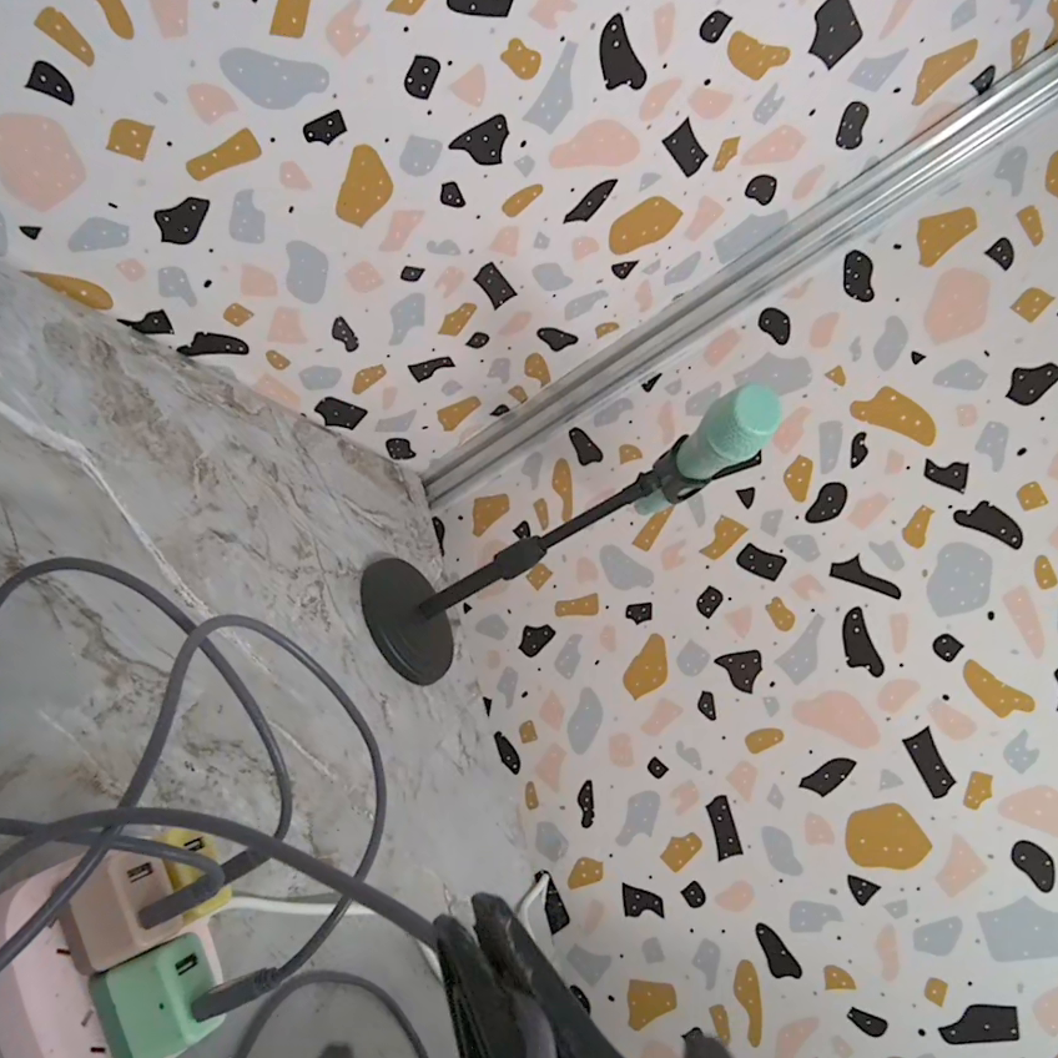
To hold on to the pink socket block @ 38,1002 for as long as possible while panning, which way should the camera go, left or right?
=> left
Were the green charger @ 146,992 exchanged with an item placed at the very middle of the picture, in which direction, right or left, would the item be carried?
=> left
